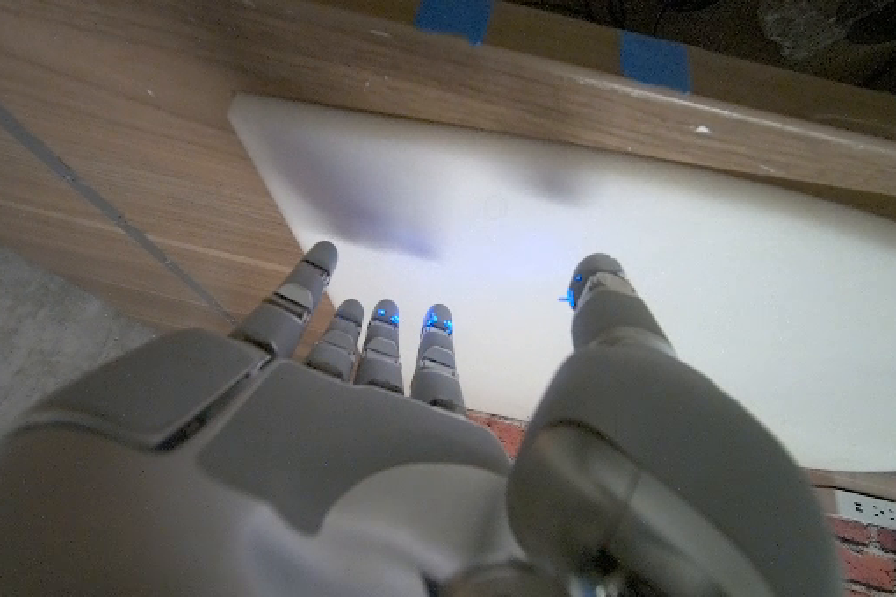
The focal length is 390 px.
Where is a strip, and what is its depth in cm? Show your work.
Position in the image: (652, 58)
Edges: (621, 53), (687, 69)
Apparent size = √((687 - 621)² + (69 - 53)²) = 68 px
Physical size ≈ 2.2 cm
Depth = focal length · physical size / apparent size = 390 · 2.2 / 68 = 12.6 cm
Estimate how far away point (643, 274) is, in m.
0.204
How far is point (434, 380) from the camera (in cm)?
12.9
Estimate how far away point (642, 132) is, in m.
0.140
